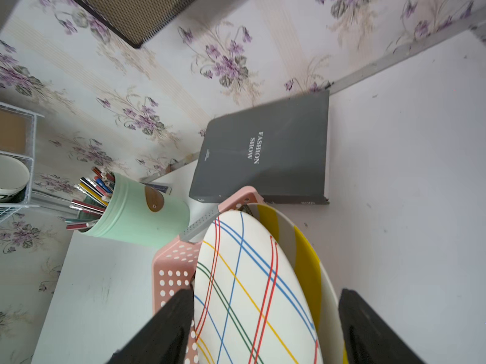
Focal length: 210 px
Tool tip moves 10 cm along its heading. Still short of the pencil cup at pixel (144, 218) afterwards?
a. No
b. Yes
b.
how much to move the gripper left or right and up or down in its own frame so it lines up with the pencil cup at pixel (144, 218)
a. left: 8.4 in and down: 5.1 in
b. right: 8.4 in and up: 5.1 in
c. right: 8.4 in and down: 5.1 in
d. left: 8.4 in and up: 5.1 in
a.
